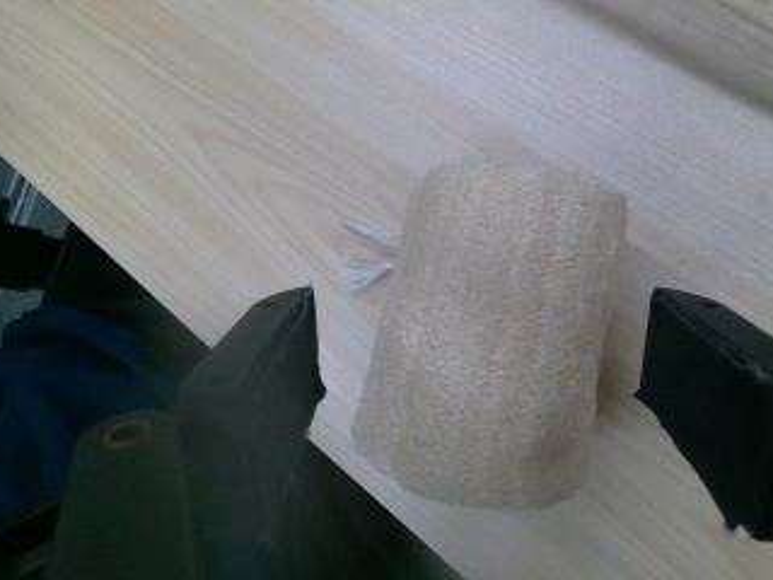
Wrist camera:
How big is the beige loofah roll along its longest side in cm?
approx. 7.8 centimeters
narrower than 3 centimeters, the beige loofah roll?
no
